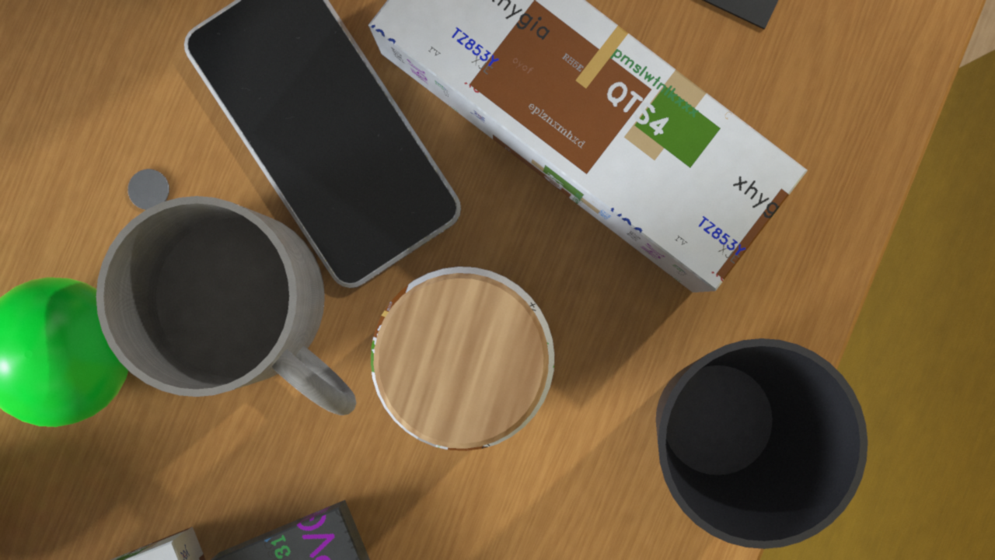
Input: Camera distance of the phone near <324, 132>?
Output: The range from the camera to the phone near <324, 132> is 62.6 centimeters.
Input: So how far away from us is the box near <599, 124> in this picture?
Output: Seen from the camera, the box near <599, 124> lies at a depth of 56.8 centimeters.
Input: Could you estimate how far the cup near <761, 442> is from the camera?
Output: The camera is separated from the cup near <761, 442> by 62.8 centimeters.
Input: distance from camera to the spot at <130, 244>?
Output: Along the camera's viewing axis, the spot at <130, 244> is 55.9 centimeters out.
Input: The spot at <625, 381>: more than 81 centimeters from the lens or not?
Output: no
